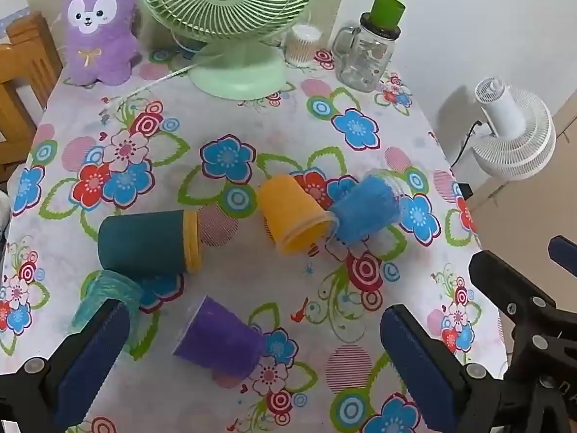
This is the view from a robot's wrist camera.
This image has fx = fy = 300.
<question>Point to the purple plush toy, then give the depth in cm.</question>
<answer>(97, 25), 36 centimeters</answer>
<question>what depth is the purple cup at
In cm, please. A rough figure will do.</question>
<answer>~25 centimeters</answer>
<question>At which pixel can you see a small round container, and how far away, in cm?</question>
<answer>(302, 43), 48 centimeters</answer>
